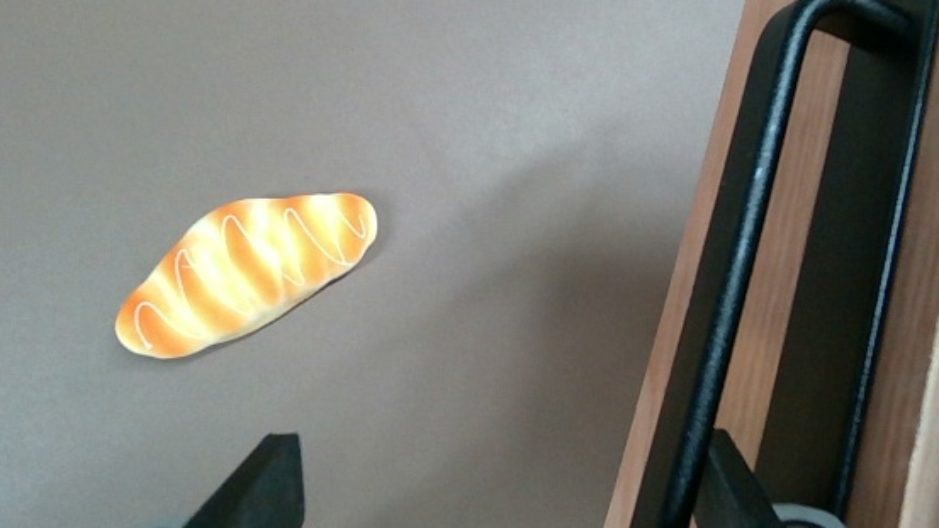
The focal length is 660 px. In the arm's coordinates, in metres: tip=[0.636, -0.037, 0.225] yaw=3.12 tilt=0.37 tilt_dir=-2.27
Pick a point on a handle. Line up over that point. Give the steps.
Handle: pixel (887, 21)
Going straight down, the gripper lands at: (427, 338)
Offset right in the image ≈ 0.089 m
Offset up in the image ≈ 0.093 m
Image right, in the arm's axes = (cos(yaw), sin(yaw)) = (cos(3.12), sin(3.12)) = (-1.000, 0.022)
Image up, in the arm's axes = (-sin(yaw), cos(yaw)) = (-0.022, -1.000)
Move = offset right × image right + offset up × image up = 0.089 × (-1.000, 0.022) + 0.093 × (-0.022, -1.000) = (-0.091, -0.091) m
New position = tip + move = (0.636, -0.037) + (-0.091, -0.091) = (0.545, -0.128) m
Distance to move = √((-0.091)² + (-0.091)²) = 0.129 m
Already lined up (within 0.02 m)? 0.129 ≥ 0.02, so no
